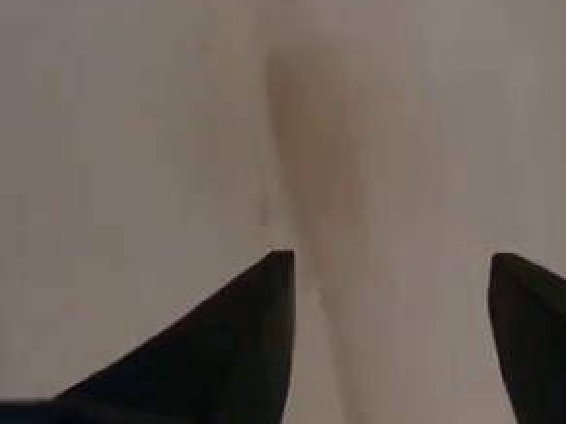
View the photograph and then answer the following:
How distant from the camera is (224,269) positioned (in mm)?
196

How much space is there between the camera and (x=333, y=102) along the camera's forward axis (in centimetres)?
18.5

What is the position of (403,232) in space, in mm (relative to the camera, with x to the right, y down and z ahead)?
(38, 6, 196)

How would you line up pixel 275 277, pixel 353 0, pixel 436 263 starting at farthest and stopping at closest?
pixel 436 263 > pixel 353 0 > pixel 275 277

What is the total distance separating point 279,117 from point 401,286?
0.067 m

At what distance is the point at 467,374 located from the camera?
20.9 cm

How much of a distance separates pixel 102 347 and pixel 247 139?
7.8cm

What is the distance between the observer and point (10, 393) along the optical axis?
0.663 feet

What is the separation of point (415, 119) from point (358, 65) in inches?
0.94

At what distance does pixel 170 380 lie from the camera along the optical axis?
0.213ft

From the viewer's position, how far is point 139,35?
0.583 ft

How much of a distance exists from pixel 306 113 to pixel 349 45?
2.4 centimetres

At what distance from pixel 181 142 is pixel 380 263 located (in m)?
0.071

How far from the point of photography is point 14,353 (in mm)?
199

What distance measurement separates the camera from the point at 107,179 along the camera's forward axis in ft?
0.615

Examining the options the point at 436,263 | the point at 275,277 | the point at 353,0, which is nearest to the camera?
the point at 275,277

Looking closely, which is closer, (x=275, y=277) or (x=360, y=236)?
(x=275, y=277)

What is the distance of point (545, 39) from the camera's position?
0.183m

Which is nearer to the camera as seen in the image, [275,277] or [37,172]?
[275,277]

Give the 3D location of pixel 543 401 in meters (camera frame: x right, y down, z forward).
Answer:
(0.036, 0.026, 0.084)

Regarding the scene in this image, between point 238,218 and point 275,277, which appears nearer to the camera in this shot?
point 275,277

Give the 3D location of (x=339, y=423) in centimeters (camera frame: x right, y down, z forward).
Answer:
(1.9, 7.0, 21.1)

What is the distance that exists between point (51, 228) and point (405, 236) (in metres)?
0.105
